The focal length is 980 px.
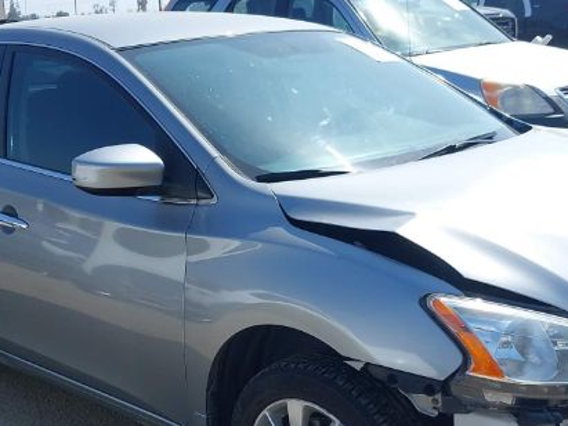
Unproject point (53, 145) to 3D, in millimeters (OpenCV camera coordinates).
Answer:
(-939, -271, 3987)

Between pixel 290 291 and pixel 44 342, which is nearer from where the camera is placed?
pixel 290 291

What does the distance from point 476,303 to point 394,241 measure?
34cm

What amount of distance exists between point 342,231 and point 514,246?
20.7 inches

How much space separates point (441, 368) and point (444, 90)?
80.8 inches

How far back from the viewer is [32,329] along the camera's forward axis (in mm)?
4067

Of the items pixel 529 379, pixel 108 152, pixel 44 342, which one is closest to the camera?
pixel 529 379

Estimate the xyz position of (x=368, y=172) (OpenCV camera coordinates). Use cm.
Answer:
(30, -14, 352)

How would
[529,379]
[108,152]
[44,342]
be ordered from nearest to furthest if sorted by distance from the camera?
[529,379]
[108,152]
[44,342]

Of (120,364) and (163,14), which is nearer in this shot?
(120,364)

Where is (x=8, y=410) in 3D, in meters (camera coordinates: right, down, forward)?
(-1.33, 0.95, 4.64)

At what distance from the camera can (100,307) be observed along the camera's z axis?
3.68 metres

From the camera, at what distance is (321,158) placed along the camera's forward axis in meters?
3.57

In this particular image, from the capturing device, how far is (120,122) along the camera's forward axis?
3721 mm

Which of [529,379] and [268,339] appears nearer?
[529,379]

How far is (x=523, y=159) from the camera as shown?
3.72 metres

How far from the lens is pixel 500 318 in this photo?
2736 millimetres

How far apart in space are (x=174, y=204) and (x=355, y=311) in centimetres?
88

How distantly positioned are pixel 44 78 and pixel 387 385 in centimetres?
209

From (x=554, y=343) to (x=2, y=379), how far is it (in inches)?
128

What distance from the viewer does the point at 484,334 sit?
2.72m

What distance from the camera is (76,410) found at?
4596 millimetres

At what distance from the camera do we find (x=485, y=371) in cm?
269
